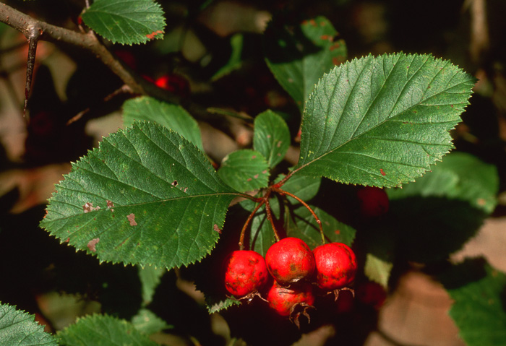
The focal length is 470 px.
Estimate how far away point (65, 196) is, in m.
0.120
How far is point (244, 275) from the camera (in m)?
0.121
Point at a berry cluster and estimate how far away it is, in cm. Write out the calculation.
Location: (290, 273)
Edge pixels: (225, 279), (356, 267)
Size in pixels = √((356 − 225)² + (279 − 267)²) = 132 px
Physical size ≈ 3.5 cm
Depth = focal length × physical size / size in pixels = 470 × 3.5 / 132 = 12.5 cm
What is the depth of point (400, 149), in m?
0.131
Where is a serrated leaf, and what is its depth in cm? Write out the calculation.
Location: (142, 200)
Edge pixels: (48, 206), (238, 194)
Size in pixels = √((238 − 48)² + (206 − 194)²) = 190 px
Physical size ≈ 5.0 cm
Depth = focal length × physical size / size in pixels = 470 × 5.0 / 190 = 12.4 cm
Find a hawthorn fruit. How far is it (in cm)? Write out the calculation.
Location: (290, 261)
Edge pixels: (265, 256), (314, 265)
Size in pixels = √((314 − 265)² + (265 − 256)²) = 50 px
Physical size ≈ 1.3 cm
Depth = focal length × physical size / size in pixels = 470 × 1.3 / 50 = 12.2 cm
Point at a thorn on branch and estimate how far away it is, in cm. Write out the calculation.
Location: (31, 60)
Edge pixels: (27, 120), (35, 24)
Size in pixels = √((35 − 27)² + (120 − 24)²) = 96 px
Physical size ≈ 2.6 cm
Depth = focal length × physical size / size in pixels = 470 × 2.6 / 96 = 12.7 cm
